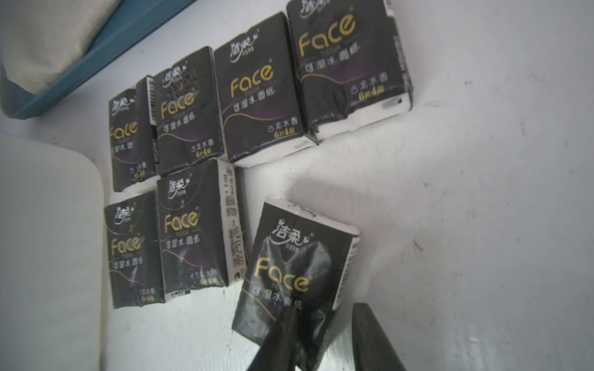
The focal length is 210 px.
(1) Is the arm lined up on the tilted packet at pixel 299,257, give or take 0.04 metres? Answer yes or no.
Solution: yes
